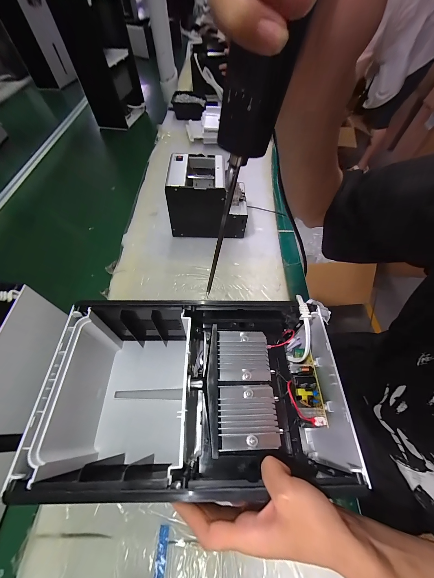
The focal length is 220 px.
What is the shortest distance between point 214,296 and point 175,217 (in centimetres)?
20.5

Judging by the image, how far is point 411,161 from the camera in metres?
0.24

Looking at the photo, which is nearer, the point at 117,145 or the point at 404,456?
the point at 404,456

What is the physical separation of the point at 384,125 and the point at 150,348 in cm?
222.4

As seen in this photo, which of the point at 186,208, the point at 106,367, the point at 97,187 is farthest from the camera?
the point at 97,187

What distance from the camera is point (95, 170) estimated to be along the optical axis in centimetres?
107.2

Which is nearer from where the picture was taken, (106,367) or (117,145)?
(106,367)

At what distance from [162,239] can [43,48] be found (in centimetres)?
136.3

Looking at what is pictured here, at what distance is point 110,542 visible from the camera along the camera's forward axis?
0.915ft

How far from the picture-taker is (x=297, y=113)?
0.17m

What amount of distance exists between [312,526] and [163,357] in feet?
0.95

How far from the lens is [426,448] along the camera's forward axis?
0.24 metres

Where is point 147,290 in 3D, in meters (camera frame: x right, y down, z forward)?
(-0.149, 0.004, 0.475)

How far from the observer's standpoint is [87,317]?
297 mm

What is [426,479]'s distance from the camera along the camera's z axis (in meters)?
0.24

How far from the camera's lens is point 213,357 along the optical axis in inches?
11.32

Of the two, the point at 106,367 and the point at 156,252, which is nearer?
the point at 106,367

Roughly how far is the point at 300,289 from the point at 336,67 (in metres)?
0.42

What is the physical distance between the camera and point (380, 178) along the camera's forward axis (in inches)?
10.20

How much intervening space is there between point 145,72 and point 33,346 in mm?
1992

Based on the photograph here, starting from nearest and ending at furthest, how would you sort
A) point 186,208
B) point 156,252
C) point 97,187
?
point 186,208, point 156,252, point 97,187

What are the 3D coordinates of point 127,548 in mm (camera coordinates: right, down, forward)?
(-112, 324, 275)

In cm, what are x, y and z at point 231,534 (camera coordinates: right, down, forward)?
(1.2, 20.7, 18.5)
